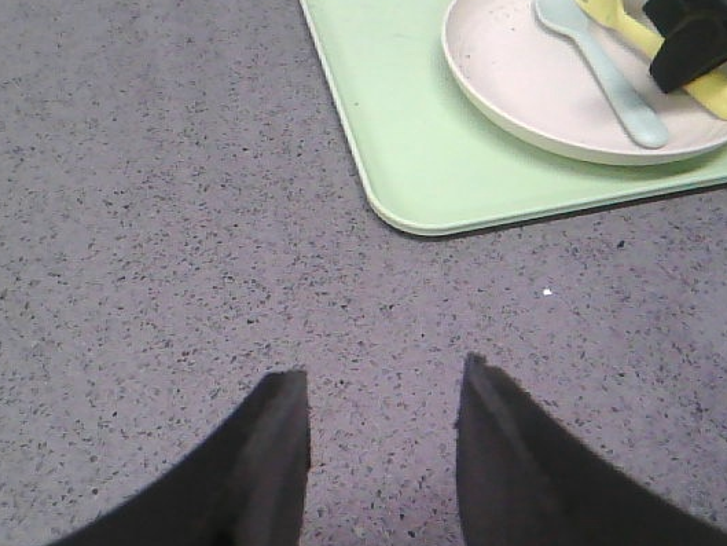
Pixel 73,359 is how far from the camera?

30.6 centimeters.

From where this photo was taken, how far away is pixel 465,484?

11.2 centimeters.

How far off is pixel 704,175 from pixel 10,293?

36.2 centimeters.

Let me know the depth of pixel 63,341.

31.2 centimeters.

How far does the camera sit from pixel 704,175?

36.6 centimeters.

